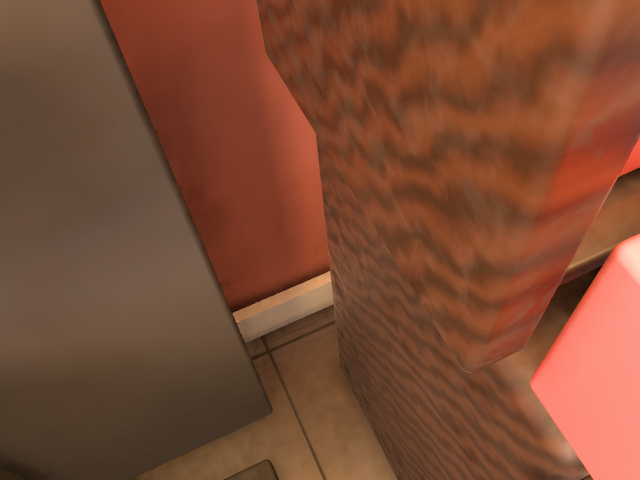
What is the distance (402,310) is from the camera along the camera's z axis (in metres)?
0.78

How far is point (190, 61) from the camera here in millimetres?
946

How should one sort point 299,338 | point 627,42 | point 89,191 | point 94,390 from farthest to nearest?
point 299,338, point 94,390, point 89,191, point 627,42

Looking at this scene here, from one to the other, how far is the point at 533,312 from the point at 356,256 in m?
0.49

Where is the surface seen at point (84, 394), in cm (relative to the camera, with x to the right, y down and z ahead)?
(-39.7, 26.0, 102.7)

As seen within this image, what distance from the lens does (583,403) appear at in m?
0.43

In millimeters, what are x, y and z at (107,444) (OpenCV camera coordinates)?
(-425, 409, 1221)

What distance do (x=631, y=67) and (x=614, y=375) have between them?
0.722ft

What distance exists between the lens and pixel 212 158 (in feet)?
3.71

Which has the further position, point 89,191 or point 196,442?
point 196,442

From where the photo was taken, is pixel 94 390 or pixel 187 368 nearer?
pixel 94 390

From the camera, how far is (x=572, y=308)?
56.9 cm

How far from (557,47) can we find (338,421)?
55.14 inches

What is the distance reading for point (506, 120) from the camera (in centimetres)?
28.0

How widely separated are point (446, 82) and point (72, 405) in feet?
3.09

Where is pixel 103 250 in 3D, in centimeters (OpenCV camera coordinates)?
(-27.3, 1.3, 76.8)

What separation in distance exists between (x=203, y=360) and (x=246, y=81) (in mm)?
503

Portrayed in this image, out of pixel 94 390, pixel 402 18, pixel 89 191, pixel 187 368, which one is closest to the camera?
pixel 402 18

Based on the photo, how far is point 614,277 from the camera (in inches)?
13.36

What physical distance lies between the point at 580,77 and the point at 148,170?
552mm

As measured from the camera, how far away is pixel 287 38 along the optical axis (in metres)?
0.59

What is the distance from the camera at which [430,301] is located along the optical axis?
19.33 inches

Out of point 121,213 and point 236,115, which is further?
point 236,115
